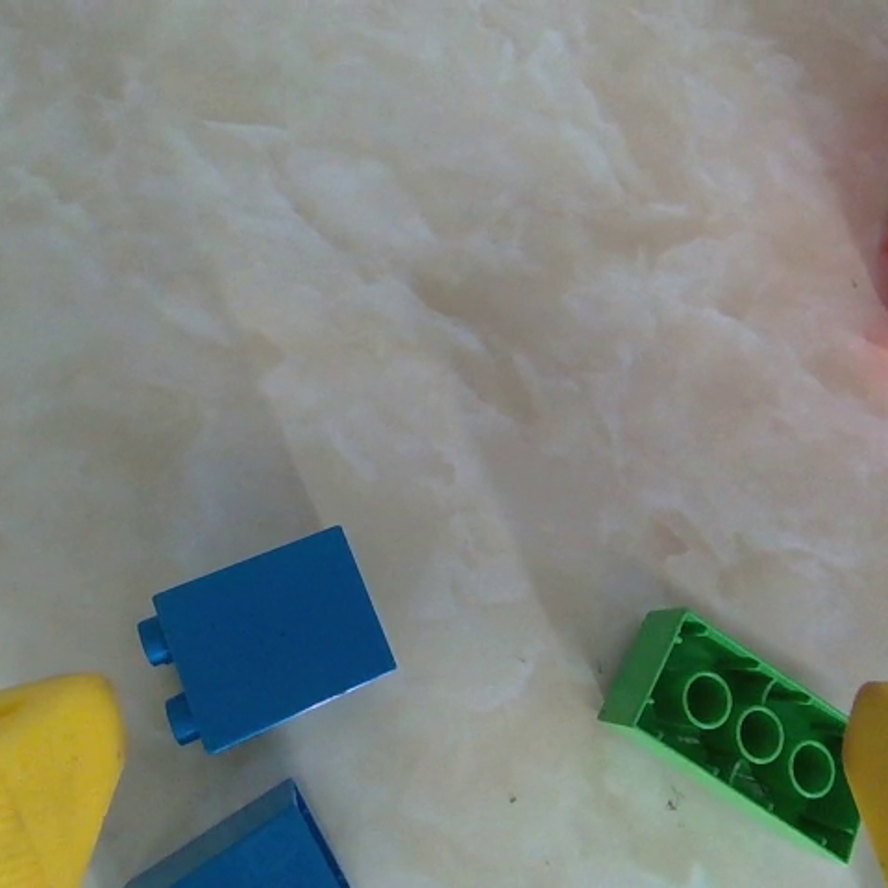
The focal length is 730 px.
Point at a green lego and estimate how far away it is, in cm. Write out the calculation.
Location: (689, 692)
Endpoints: (721, 782), (783, 676)
Span in the image = √((783 − 721)² + (782 − 676)²) = 123 px
Real span ≈ 3.0 cm
Distance = focal length × real span ÷ span in the image = 730 × 3.0 ÷ 123 = 17.8 cm
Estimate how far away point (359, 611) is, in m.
0.147
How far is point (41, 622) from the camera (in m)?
0.159
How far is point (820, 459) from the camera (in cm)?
22.5
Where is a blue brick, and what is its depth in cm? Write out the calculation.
Location: (271, 637)
Endpoints: (179, 676), (371, 602)
Span in the image = √((371 − 179)² + (676 − 602)²) = 206 px
Real span ≈ 3.8 cm
Distance = focal length × real span ÷ span in the image = 730 × 3.8 ÷ 206 = 13.5 cm
